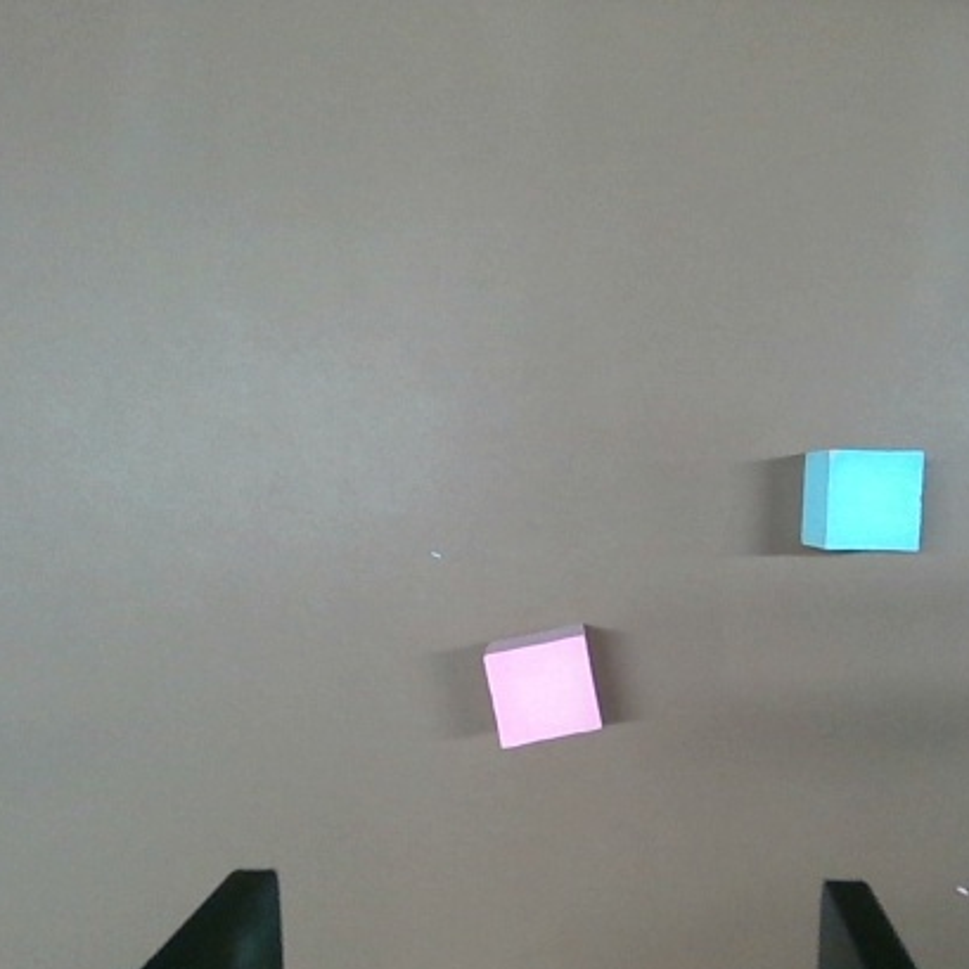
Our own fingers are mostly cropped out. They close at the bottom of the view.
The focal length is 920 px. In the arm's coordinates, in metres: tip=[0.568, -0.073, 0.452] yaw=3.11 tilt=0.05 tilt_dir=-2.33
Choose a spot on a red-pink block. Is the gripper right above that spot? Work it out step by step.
Red-pink block: pixel (541, 681)
Spot straight below the gripper: (570, 650)
Offset right in the image ≈ -0.017 m
Offset up in the image ≈ -0.019 m
Image right, in the arm's axes = (cos(yaw), sin(yaw)) = (cos(3.11), sin(3.11)) = (-1.000, 0.032)
Image up, in the arm's axes = (-sin(yaw), cos(yaw)) = (-0.032, -1.000)
Move = offset right · image right + offset up · image up = -0.017 · (-1.000, 0.032) + (-0.019) · (-0.032, -1.000) = (0.018, 0.018) m
New position = tip + move = (0.568, -0.073) + (0.018, 0.018) = (0.586, -0.055) m
Length of the move = √(0.018² + 0.018²) = 0.025 m
Lined up (within 0.02 m)? 0.025 ≥ 0.02, so no
